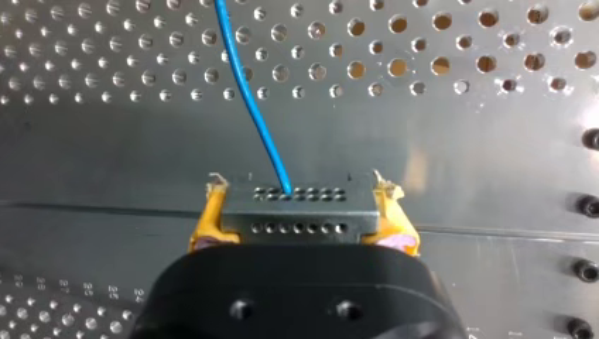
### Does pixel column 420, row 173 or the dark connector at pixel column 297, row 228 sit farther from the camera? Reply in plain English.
Comparing pixel column 420, row 173 with the dark connector at pixel column 297, row 228, the object at greater depth is pixel column 420, row 173.

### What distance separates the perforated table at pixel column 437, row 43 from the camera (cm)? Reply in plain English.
The distance from the camera to the perforated table at pixel column 437, row 43 is 20.6 cm.

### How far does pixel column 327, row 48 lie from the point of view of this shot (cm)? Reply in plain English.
Seen from the camera, pixel column 327, row 48 lies at a depth of 21.9 cm.

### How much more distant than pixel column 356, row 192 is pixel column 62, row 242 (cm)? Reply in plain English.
The camera's distance to pixel column 62, row 242 is greater than its distance to pixel column 356, row 192 by 16.7 cm.

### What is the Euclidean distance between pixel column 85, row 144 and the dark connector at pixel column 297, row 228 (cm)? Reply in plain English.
In the real scene, pixel column 85, row 144 and the dark connector at pixel column 297, row 228 are separated by 21.0 cm, point to point.

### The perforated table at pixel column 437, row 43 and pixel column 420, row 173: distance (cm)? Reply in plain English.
Between the perforated table at pixel column 437, row 43 and pixel column 420, row 173, the distance is 6.4 cm.

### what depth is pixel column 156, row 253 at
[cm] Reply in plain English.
Pixel column 156, row 253 lies at roughly 26.7 cm from the camera.

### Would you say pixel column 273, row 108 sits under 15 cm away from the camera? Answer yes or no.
no

